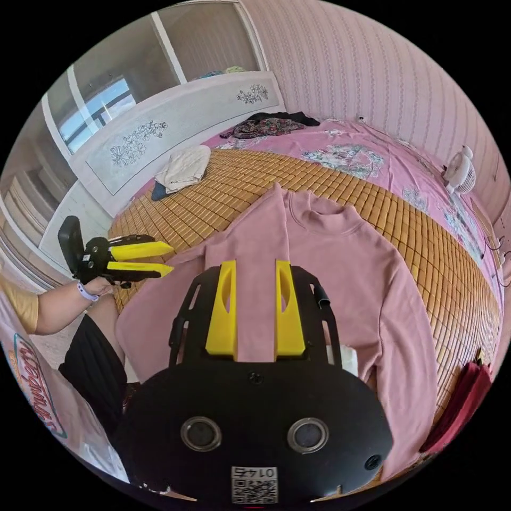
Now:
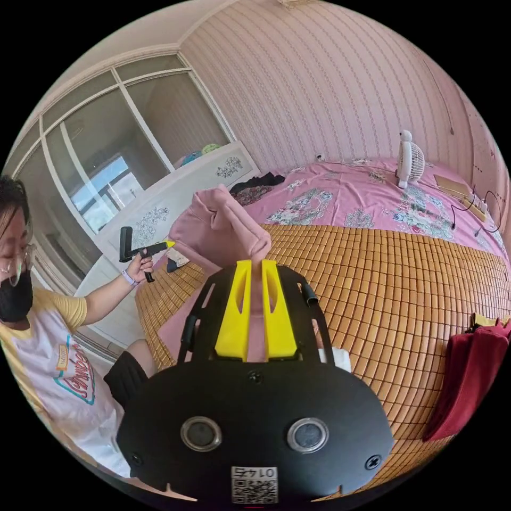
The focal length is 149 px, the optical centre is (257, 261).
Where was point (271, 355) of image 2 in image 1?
on the gripper
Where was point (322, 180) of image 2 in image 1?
[367, 140]
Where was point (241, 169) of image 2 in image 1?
[267, 100]
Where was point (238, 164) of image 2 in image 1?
[264, 94]
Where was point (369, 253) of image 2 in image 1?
[429, 242]
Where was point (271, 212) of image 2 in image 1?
[308, 149]
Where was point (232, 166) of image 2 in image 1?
[257, 94]
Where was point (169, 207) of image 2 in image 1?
[169, 122]
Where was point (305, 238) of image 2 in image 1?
[361, 194]
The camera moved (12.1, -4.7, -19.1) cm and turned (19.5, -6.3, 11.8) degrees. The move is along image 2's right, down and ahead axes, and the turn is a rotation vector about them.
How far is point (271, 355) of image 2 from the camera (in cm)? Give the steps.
Same point in image 1: it moves with the camera, so can't triangulate
Depth by eye ≈ 5.8 cm
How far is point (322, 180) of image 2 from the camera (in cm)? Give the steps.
Same point in image 1: (367, 140)
Lens distortion: too large to triangulate
Depth by eye ≈ 89.0 cm
